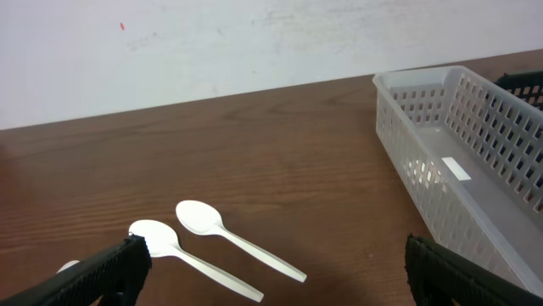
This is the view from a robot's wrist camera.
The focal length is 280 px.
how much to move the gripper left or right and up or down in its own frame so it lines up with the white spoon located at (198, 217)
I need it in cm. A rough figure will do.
Left: 9 cm, down: 13 cm.

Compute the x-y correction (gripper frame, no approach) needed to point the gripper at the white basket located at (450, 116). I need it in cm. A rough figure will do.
Right: 26 cm, down: 6 cm.

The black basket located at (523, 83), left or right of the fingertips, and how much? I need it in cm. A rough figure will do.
Right: 31 cm.

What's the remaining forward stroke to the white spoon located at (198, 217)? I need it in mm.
183 mm.

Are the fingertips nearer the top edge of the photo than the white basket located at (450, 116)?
No.

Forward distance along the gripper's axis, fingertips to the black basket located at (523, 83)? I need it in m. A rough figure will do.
0.27 m.

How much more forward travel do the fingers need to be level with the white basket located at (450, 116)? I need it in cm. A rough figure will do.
31 cm.

